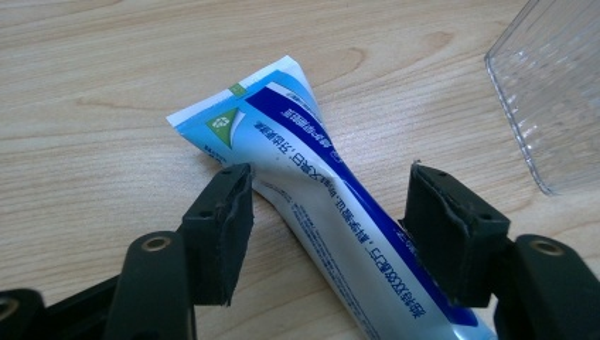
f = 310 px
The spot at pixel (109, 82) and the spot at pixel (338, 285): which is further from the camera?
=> the spot at pixel (109, 82)
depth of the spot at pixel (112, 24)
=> 15.6 centimeters
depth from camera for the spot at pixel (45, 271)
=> 11.9 centimeters
